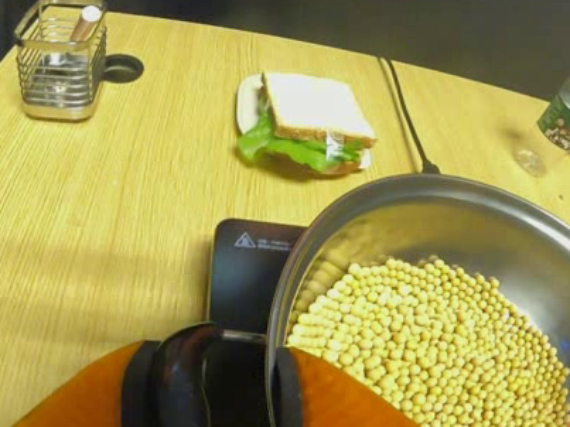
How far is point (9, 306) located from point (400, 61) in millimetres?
632

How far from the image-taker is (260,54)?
55.6 centimetres

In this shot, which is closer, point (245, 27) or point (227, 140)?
point (227, 140)

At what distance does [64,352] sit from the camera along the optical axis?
257 millimetres

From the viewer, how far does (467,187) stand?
0.253m

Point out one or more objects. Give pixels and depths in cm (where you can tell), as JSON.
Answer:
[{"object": "sandwich", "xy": [306, 123], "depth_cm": 40.5}, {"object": "wire basket", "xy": [58, 60]}, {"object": "pot", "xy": [511, 279], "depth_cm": 27.6}, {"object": "induction cooktop", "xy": [252, 265], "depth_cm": 29.1}, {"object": "tabletop", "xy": [16, 236], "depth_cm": 29.7}]

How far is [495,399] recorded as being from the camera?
0.222m

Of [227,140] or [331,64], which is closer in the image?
[227,140]

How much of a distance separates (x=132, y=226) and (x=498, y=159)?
0.457 meters

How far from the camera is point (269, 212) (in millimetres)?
386

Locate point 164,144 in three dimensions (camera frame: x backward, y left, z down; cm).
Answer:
(-40.3, 11.1, -7.1)

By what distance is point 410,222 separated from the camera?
0.249 m

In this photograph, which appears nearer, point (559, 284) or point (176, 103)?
point (559, 284)

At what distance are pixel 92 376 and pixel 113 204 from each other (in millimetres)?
258

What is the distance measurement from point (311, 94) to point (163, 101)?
0.154 metres

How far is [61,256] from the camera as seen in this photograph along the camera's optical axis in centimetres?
30.2

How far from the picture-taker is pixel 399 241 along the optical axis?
253mm

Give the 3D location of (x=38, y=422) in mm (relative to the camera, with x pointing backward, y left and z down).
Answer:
(-83, 53, 57)
